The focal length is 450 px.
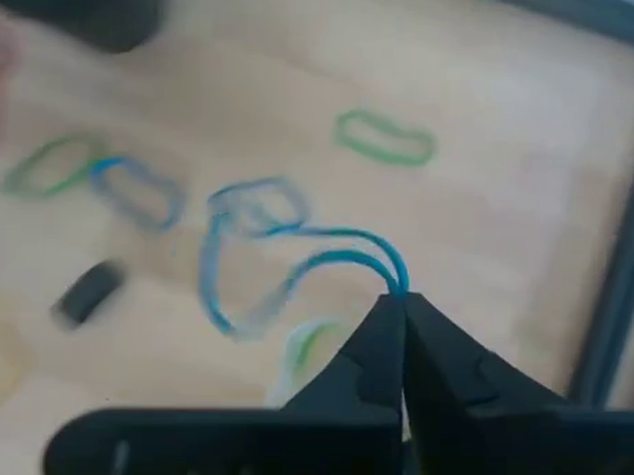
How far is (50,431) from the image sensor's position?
1.139 ft

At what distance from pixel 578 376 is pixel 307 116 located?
275 mm

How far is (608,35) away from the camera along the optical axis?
32.2 centimetres

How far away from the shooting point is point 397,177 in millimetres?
332

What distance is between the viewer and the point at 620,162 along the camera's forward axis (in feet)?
1.045

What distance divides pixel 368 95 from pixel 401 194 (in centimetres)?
7.8

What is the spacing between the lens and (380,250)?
0.331 metres

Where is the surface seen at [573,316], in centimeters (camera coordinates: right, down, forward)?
(19.0, 5.9, 31.8)

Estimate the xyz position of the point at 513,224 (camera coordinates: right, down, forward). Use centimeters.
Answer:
(14.6, -1.0, 32.4)

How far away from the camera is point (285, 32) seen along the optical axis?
1.127ft

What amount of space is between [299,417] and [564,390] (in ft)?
1.144

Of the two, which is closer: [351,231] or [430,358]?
[430,358]

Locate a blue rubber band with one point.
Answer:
[276, 261]

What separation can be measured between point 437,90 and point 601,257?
17.5 centimetres

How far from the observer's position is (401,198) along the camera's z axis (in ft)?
1.088

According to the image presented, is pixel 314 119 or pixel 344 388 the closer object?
pixel 344 388

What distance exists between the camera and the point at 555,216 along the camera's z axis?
0.321m
